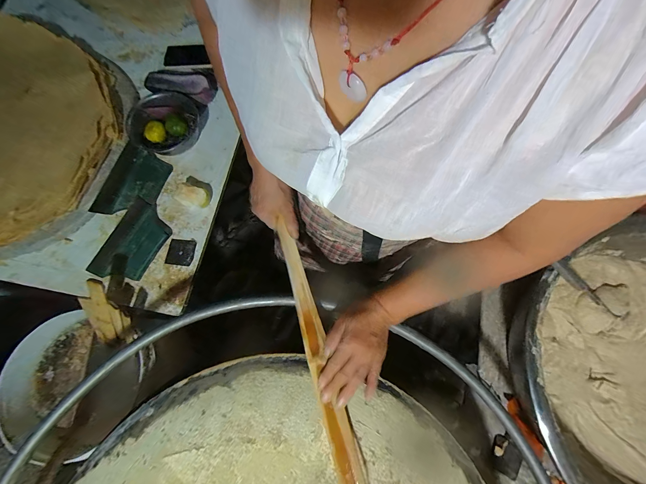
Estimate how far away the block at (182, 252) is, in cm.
64.4
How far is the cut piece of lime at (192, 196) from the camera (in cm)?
66.5
